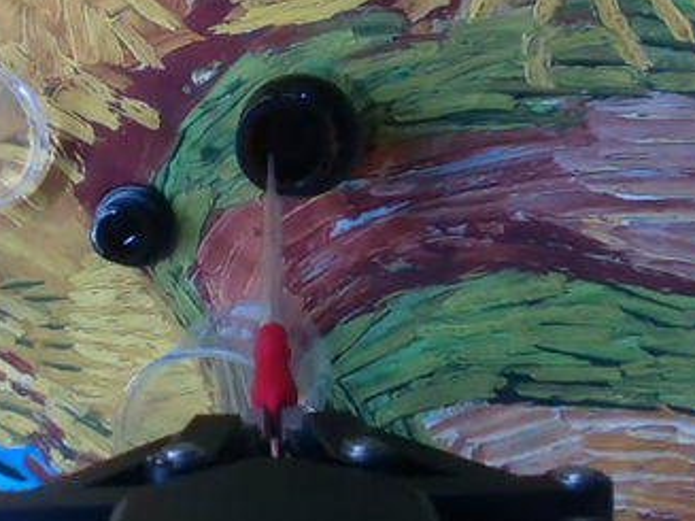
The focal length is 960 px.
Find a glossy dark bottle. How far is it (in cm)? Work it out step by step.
Pixel: (298, 118)
Edge pixels: (236, 135), (360, 135)
Span in pixels = 360 − 236 = 124 px
Real span ≈ 5.4 cm
Depth = focal length × real span / span in pixels = 960 × 5.4 / 124 = 41.8 cm
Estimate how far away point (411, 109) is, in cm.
48.2
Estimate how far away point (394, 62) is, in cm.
48.0
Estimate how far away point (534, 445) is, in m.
0.492
